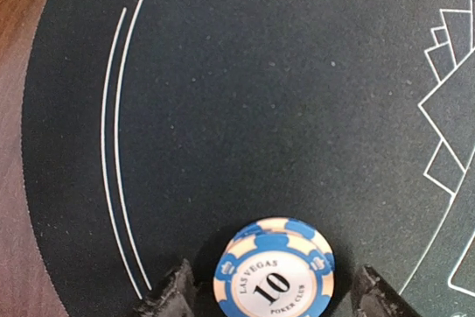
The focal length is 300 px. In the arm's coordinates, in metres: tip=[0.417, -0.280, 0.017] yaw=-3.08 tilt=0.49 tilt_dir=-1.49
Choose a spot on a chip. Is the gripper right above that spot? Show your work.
Chip: at (274, 277)
Where the gripper would land: (272, 281)
Gap right in the image ≈ 0.000 m
Gap up in the image ≈ 0.006 m
Image right, in the arm's axes = (cos(yaw), sin(yaw)) = (cos(-3.08), sin(-3.08)) = (-0.998, -0.062)
Image up, in the arm's axes = (-sin(yaw), cos(yaw)) = (0.062, -0.998)
Move = gap right * image right + gap up * image up = 0.000 * (-0.998, -0.062) + 0.006 * (0.062, -0.998) = (0.000, -0.006) m
Goal = tip + move = (0.417, -0.280) + (0.000, -0.006) = (0.417, -0.286) m
Distance to move = sqrt(0.000^2 + (-0.006)^2) = 0.006 m
Lined up (within 0.02 m)? 0.006 < 0.02, so yes
